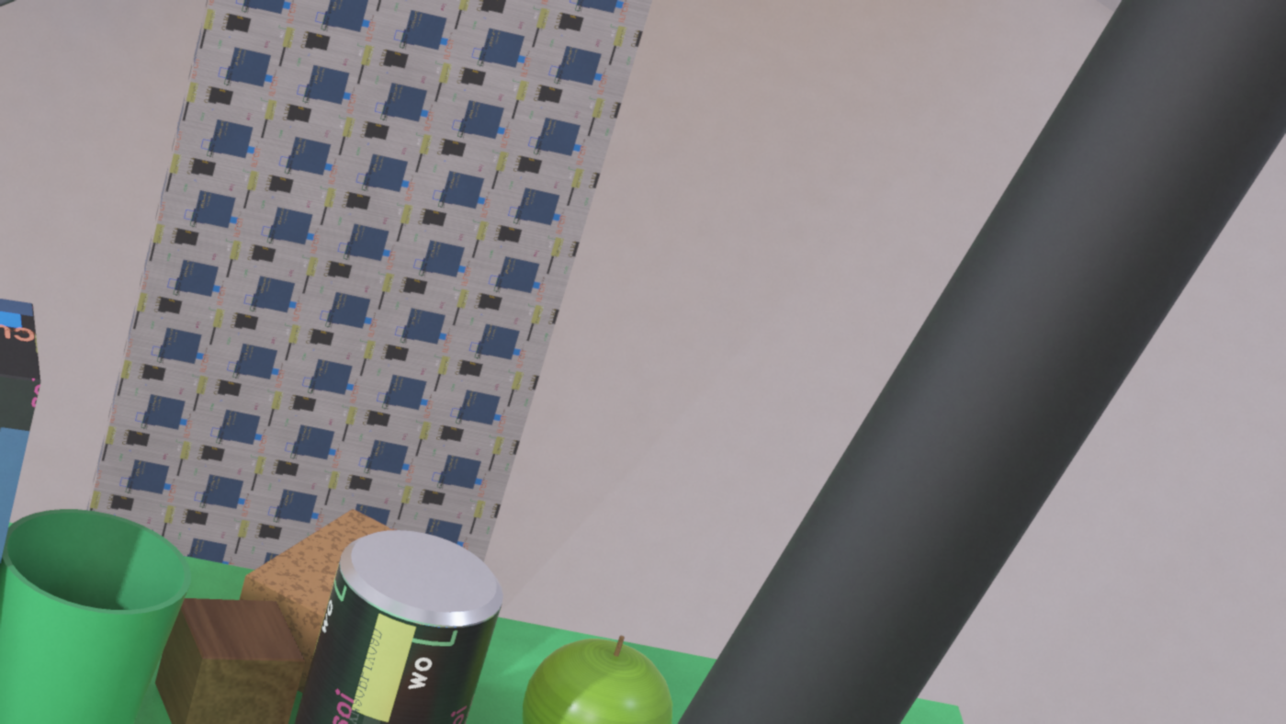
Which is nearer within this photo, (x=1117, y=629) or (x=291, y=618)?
(x=291, y=618)

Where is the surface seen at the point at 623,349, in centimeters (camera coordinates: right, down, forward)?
(-2.4, -1.5, 386.5)

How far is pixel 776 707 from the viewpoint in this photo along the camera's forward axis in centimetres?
107.8

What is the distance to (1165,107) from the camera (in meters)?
0.976

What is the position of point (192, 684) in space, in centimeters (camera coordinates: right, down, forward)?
(-20.0, 14.3, 144.3)

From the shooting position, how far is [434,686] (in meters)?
1.416

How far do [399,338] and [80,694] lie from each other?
1.611 m

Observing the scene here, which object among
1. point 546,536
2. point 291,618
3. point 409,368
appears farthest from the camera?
point 546,536

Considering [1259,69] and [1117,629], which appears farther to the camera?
[1117,629]

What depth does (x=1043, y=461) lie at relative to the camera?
1.035 m

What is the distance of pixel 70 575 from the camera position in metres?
1.413

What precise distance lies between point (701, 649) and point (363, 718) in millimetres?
1884

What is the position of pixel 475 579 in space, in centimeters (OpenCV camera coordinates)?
(-7.4, 9.6, 143.5)

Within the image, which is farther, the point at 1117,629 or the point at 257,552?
the point at 1117,629

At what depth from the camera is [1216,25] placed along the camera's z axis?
0.964 meters

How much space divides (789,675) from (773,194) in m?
3.381

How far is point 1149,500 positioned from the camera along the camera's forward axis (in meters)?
3.903

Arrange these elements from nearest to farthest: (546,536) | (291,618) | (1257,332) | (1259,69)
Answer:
1. (1259,69)
2. (291,618)
3. (546,536)
4. (1257,332)

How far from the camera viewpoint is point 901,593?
3.452ft

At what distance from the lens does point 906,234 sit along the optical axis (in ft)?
14.568

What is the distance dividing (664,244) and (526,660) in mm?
2594

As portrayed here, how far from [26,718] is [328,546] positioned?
0.224 meters

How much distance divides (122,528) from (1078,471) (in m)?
2.621
